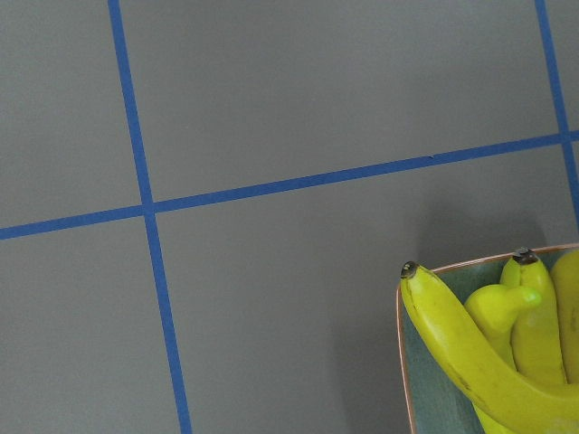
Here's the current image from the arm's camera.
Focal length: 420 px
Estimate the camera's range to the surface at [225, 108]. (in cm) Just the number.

39.3

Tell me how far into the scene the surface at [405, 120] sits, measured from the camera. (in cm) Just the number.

40.0

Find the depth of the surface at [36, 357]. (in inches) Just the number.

15.1

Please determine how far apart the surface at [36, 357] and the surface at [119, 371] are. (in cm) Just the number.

7.7

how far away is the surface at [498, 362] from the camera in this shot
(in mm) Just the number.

306

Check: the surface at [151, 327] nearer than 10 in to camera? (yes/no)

No

